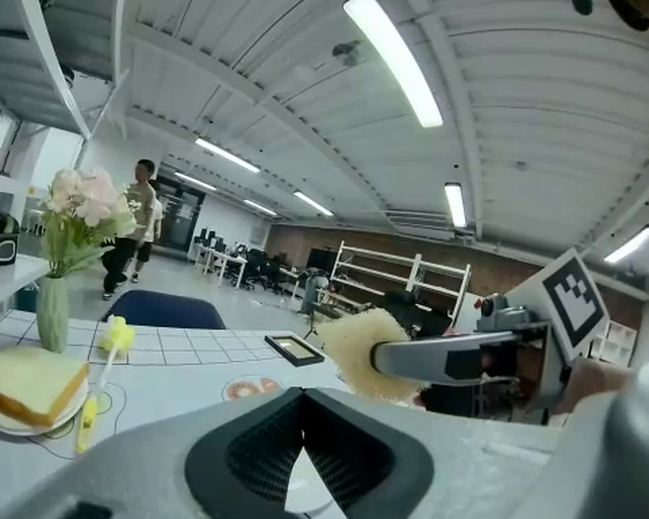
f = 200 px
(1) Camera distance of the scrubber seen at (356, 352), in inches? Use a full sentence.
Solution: In camera coordinates, the scrubber seen at (356, 352) has a depth of 5.8 in.
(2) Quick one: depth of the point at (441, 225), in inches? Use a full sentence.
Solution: The point at (441, 225) is at a depth of 159.3 in.
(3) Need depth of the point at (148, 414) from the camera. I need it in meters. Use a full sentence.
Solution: The point at (148, 414) sits 0.157 m from the camera.
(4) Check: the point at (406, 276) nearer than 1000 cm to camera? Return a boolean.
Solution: true
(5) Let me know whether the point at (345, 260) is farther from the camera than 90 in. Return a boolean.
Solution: true
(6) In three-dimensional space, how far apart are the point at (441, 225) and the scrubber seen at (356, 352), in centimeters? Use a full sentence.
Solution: From the point at (441, 225) to the scrubber seen at (356, 352) it is 466.0 cm.
